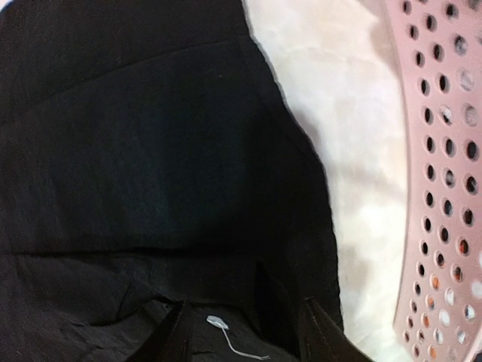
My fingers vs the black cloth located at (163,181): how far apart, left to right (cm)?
4.2 centimeters left or so.

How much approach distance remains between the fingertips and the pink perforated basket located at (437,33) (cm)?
3.6 centimeters ahead.

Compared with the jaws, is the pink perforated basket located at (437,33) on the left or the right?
I'm going with right.

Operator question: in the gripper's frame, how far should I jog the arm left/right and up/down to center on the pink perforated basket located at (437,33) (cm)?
It's 8.7 centimeters right and 11.4 centimeters up.

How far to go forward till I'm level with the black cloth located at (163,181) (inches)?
About 2.1 inches along the axis.

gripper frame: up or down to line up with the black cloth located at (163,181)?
You'd move up.

